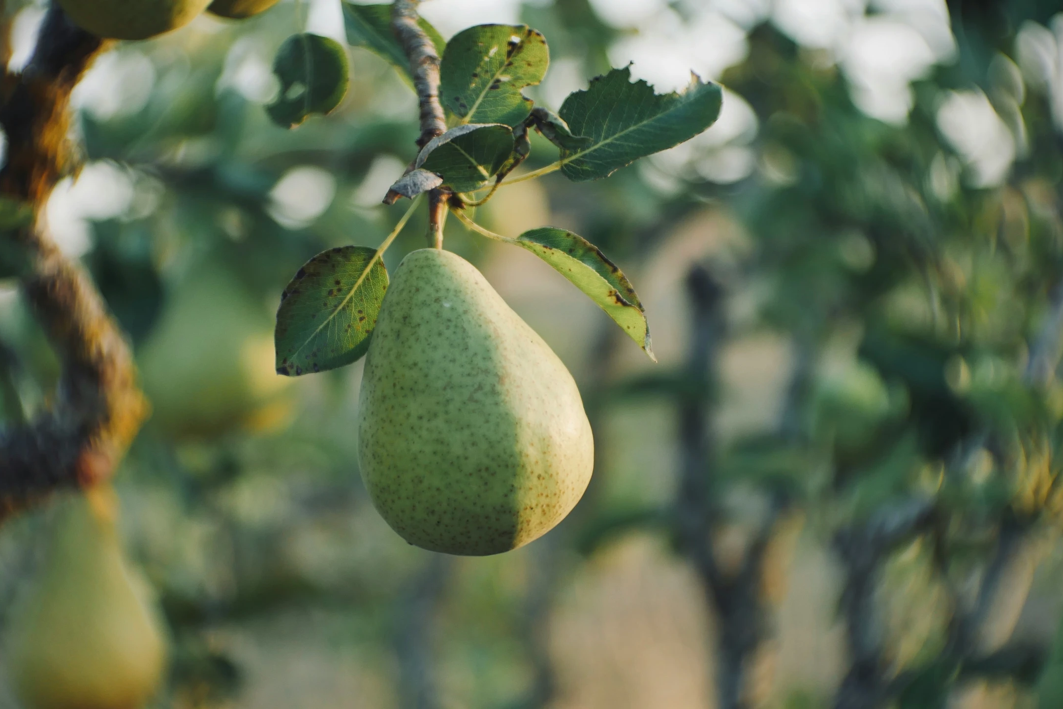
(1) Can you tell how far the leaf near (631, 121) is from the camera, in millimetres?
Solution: 336 millimetres
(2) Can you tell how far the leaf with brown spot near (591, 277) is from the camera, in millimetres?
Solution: 327 millimetres
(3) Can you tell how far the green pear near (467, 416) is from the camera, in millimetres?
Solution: 334 millimetres
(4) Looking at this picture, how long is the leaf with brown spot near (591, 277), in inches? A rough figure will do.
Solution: 2 inches
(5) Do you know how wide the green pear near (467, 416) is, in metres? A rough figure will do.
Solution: 0.07 metres
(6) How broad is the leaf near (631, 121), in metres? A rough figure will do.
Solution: 0.03 metres
